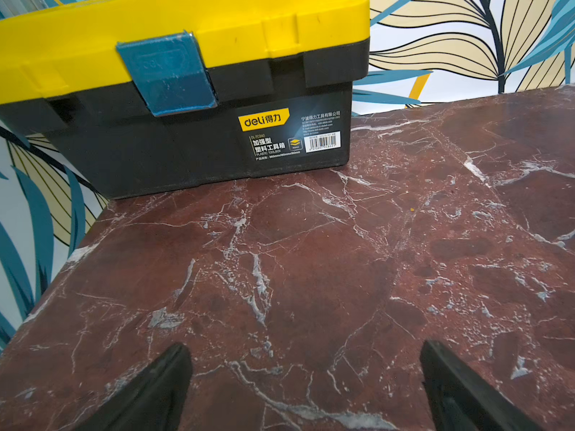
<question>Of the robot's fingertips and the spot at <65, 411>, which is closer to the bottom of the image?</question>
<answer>The spot at <65, 411>.</answer>
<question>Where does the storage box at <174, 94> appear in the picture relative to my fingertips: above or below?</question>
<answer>Above.</answer>
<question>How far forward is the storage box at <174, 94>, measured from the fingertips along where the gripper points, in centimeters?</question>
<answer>18.3 cm.</answer>
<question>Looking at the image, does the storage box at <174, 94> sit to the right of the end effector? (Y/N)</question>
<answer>N.</answer>
